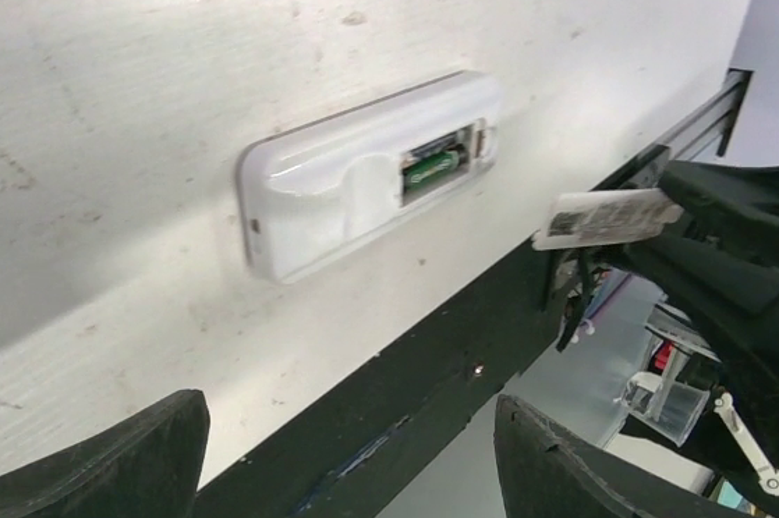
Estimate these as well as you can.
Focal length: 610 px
Measuring distance in pixels from the image's bottom edge, which of the white remote control or the black strip is farther?

the white remote control

By the rule that equal-sized things look smaller with distance, which of two equal-sized objects at these positions would seem smallest, the white remote control or the black strip?

the black strip

Under the convention that brightness falls off with distance from the lens in a depth image, which object shows up more brightly, the white remote control or the black strip?

the white remote control

